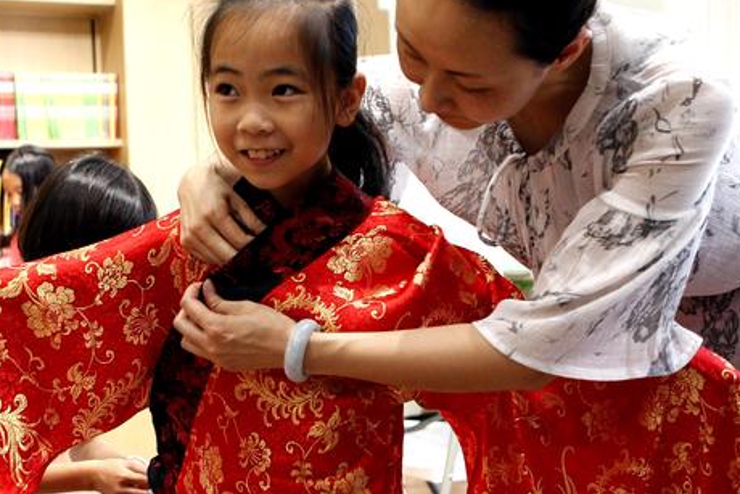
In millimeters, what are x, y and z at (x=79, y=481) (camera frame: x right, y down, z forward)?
(-383, 310, 1386)

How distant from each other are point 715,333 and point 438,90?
0.52 meters

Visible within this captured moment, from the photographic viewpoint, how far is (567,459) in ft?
3.90

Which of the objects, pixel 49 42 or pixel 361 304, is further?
pixel 49 42

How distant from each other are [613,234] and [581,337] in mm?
98

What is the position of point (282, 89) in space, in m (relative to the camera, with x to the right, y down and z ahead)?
(-0.09, -0.15, 1.05)

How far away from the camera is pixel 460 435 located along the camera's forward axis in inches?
50.4

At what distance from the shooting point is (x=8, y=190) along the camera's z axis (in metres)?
3.81

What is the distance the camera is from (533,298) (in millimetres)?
1008

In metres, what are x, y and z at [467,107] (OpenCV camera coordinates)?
(0.09, -0.13, 1.00)

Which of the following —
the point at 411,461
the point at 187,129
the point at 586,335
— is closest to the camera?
the point at 586,335

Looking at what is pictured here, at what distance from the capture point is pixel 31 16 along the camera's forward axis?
4.73 m

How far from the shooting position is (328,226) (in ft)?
3.66

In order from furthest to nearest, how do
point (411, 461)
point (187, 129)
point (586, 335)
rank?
point (187, 129)
point (411, 461)
point (586, 335)

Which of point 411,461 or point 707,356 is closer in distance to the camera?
point 707,356

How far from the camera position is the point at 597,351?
39.6 inches

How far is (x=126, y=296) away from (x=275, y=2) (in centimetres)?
36

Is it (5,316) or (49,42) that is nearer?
(5,316)

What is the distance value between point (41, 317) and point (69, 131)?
3.64 m

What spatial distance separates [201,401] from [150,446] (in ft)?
12.0

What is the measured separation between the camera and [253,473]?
1070mm

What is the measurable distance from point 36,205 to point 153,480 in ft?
2.01

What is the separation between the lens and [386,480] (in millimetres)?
1110
